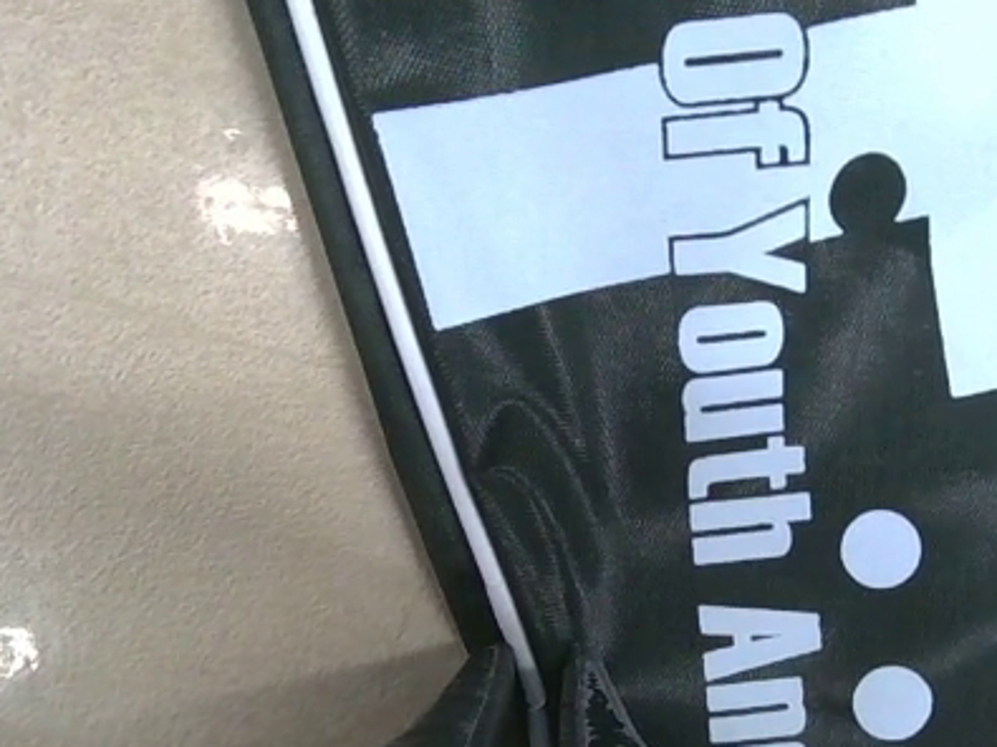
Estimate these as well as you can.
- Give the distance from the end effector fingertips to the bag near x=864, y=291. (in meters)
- 0.075m in a straight line.
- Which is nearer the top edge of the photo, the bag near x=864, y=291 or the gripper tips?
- The bag near x=864, y=291 is closer to the top edge than the gripper tips.
